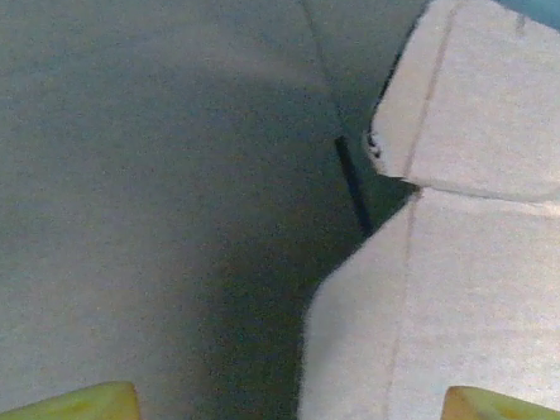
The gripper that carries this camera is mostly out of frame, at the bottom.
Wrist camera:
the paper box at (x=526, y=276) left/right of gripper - Right.
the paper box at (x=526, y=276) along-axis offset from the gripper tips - 75 millimetres.
